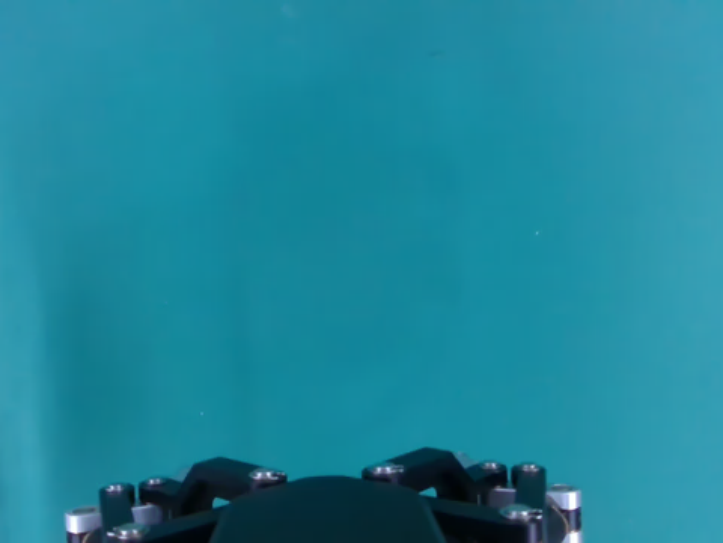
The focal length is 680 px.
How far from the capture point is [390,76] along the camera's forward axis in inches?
17.78

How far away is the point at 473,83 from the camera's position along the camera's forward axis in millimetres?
455

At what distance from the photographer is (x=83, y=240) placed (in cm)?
43.8

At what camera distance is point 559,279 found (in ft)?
1.506

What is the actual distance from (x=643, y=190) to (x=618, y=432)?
161 millimetres

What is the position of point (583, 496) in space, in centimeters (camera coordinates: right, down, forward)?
(14.8, 15.0, 46.0)

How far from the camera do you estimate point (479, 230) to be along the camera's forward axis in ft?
1.495

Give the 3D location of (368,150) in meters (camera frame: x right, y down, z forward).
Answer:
(0.004, -0.080, 0.451)

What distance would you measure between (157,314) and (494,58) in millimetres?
279

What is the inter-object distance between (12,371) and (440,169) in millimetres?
310

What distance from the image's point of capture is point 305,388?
1.469ft

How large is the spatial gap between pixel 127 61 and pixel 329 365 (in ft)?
0.783

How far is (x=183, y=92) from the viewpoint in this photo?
0.443 meters

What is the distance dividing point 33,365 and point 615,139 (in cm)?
41.0

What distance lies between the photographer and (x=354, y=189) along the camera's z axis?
45.0cm

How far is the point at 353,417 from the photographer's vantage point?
1.476 ft

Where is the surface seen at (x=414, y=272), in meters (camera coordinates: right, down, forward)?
(0.035, 0.001, 0.453)

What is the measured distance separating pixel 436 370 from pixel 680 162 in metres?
0.212
